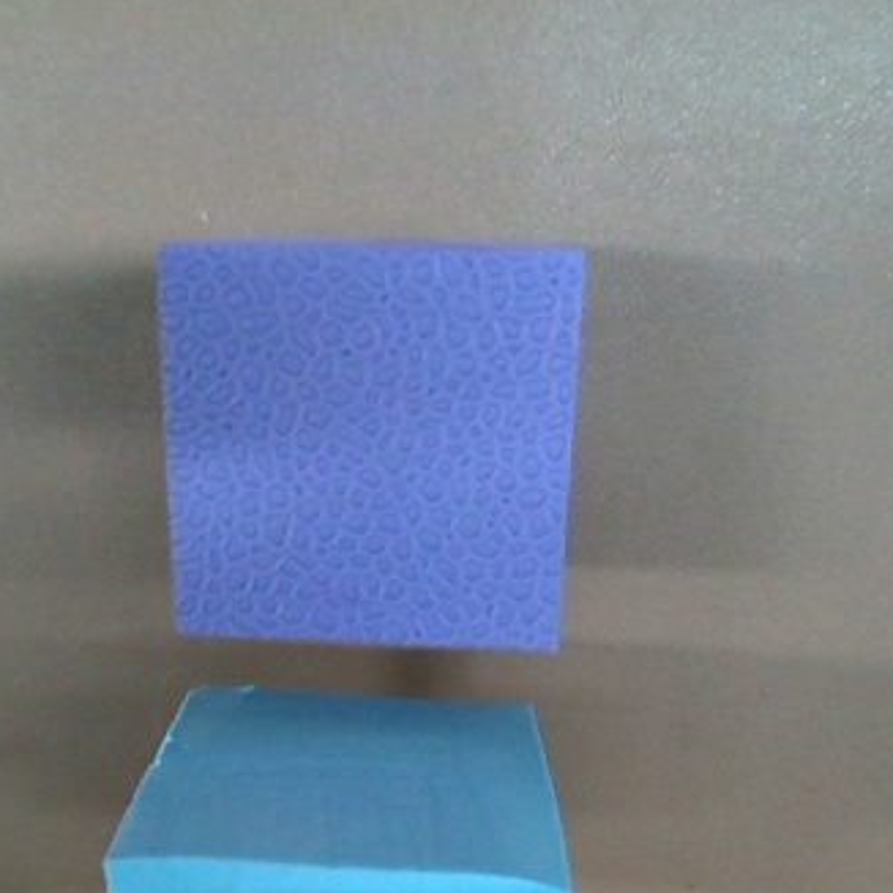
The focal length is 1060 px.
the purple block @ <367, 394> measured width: 6.0 cm
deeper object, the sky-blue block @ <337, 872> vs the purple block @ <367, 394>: the purple block
